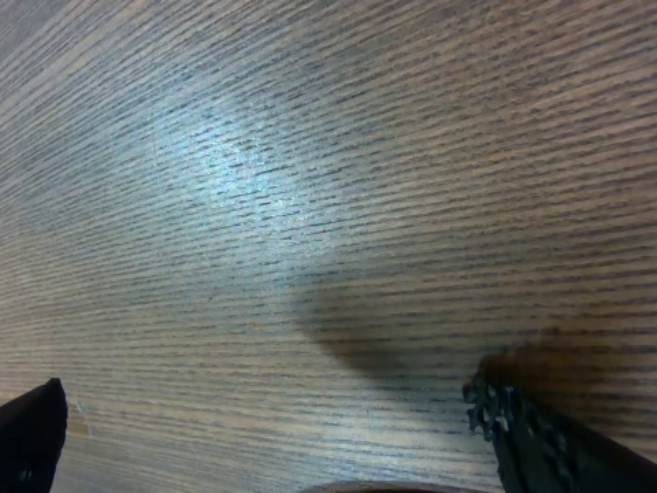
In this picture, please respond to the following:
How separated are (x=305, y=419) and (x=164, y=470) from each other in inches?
3.12

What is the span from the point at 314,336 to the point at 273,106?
0.062m

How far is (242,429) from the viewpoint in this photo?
0.143 metres

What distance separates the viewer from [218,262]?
5.16 inches

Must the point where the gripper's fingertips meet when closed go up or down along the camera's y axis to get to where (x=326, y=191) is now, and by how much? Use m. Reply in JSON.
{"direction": "up", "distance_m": 0.048}

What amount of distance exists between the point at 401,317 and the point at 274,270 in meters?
0.037

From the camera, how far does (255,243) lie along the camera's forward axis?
12.3cm

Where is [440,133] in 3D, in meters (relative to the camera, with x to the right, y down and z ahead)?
(0.023, -0.024, 0.096)

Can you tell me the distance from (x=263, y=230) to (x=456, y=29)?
0.065 metres

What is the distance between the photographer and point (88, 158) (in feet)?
0.484

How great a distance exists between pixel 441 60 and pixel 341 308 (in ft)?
0.202

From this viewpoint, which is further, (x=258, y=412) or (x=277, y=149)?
(x=258, y=412)

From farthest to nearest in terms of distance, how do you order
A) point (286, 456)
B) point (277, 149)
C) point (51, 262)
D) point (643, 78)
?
1. point (51, 262)
2. point (286, 456)
3. point (277, 149)
4. point (643, 78)

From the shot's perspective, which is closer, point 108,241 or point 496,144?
point 496,144

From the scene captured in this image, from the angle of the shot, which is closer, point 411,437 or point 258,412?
point 411,437

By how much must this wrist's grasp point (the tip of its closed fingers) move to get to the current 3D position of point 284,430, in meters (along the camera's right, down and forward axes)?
(-0.003, 0.022, 0.040)

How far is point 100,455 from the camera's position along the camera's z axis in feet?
0.620

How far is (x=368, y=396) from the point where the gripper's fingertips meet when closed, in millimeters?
32

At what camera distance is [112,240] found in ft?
0.495

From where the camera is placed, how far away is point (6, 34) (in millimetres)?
153

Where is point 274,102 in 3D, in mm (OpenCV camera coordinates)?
(-14, -36, 111)

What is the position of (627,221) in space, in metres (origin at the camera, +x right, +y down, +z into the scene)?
(0.053, -0.005, 0.085)

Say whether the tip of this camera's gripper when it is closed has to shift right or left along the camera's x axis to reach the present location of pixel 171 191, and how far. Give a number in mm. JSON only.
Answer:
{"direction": "left", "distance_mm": 38}

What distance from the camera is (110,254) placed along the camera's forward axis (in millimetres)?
154

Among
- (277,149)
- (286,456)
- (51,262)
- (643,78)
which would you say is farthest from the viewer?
(51,262)

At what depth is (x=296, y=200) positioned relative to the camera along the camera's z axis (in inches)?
4.51

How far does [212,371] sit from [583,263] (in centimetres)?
10.8
